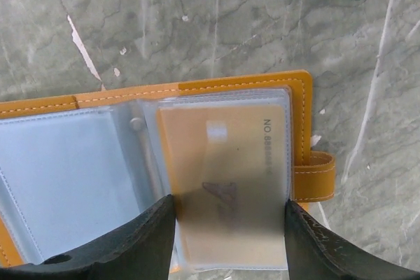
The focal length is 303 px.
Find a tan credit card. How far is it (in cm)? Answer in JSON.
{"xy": [228, 154], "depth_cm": 12.9}
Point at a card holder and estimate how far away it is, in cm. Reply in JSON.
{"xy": [32, 112], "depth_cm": 12.6}
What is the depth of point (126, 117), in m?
0.128
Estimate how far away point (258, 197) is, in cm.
13.8
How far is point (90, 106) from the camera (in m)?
0.128
